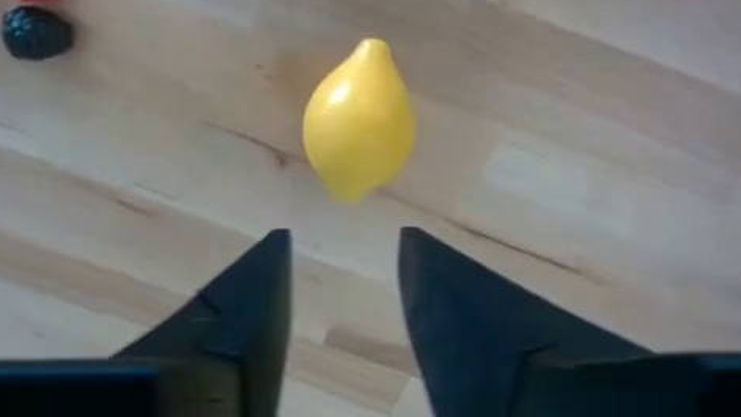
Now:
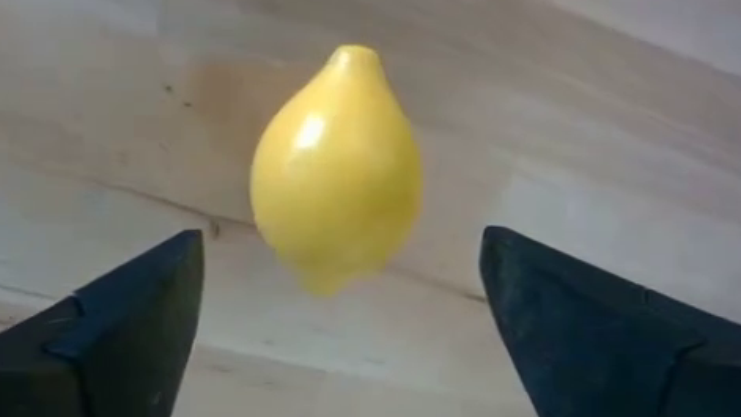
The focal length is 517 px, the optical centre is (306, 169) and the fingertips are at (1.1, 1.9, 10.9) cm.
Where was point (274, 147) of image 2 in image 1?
[315, 104]
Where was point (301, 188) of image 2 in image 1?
[329, 132]
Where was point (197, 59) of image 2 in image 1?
[279, 47]
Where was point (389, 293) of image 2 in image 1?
[399, 218]
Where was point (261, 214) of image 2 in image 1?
[309, 151]
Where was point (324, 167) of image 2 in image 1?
[345, 119]
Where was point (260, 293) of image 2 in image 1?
[310, 209]
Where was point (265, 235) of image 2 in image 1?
[312, 163]
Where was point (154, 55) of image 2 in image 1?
[251, 44]
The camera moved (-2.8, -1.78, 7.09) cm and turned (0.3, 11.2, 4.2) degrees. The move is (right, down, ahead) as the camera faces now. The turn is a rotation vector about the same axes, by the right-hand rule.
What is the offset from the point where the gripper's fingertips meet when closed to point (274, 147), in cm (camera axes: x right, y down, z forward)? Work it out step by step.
Match in image 1: (315, 104)
Lens distortion: small
With the camera's turn undone = (315, 104) rotated by (-0.3, -11.2, -4.2) degrees = (208, 109)
Shift in x = 208 - 274 = -66 px
Pixels from centre = 208 - 306 = -98 px
Depth = (focal length * move right - pixels from centre * move ahead) / shift = (517 * (-2.8) - (-98) * 7.09) / (-66) = (-1447.6 - (-694.82)) / (-66) = -752.78 / (-66) = 11.4 cm
Right of the camera = (x - centre x) * depth / focal length = (274 - 306) * 11.4 / 517 = -0.7 cm
Down from the camera = (y - centre y) * depth / focal length = (147 - 169) * 11.4 / 517 = -0.5 cm
From the fingertips = (right, down, depth) - fingertips = (-0.7, -0.5, 11.4) - (1.1, 1.9, 10.9) = (-1.8, -2.4, 0.5) cm
Would closing now pinch that exact spot? no
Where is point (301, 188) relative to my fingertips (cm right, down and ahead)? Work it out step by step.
Match in image 1: (329, 132)
Lens distortion: small
With the camera's turn undone = (329, 132) rotated by (-0.3, -11.2, -4.2) degrees = (225, 136)
Shift in x = 225 - 301 = -76 px
Pixels from centre = 225 - 306 = -81 px
Depth = (focal length * move right - pixels from centre * move ahead) / shift = (517 * (-2.8) - (-81) * 7.09) / (-76) = (-1447.6 - (-574.29)) / (-76) = -873.31 / (-76) = 11.5 cm
Right of the camera = (x - centre x) * depth / focal length = (301 - 306) * 11.5 / 517 = -0.1 cm
Down from the camera = (y - centre y) * depth / focal length = (188 - 169) * 11.5 / 517 = 0.4 cm
From the fingertips = (right, down, depth) - fingertips = (-0.1, 0.4, 11.5) - (1.1, 1.9, 10.9) = (-1.2, -1.5, 0.6) cm
Would closing now pinch that exact spot? maybe
